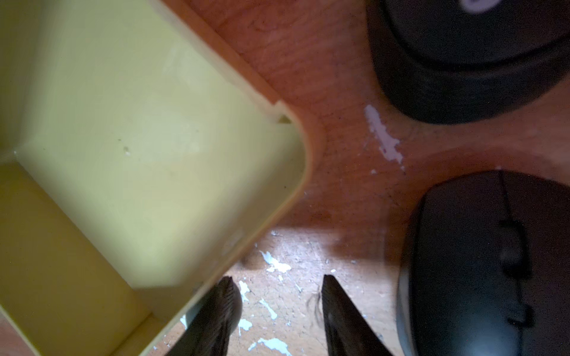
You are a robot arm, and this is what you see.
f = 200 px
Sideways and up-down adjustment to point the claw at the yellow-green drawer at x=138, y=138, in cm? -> 8.2 centimeters to the left and 5.4 centimeters up
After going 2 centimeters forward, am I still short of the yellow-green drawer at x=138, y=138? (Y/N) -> Y
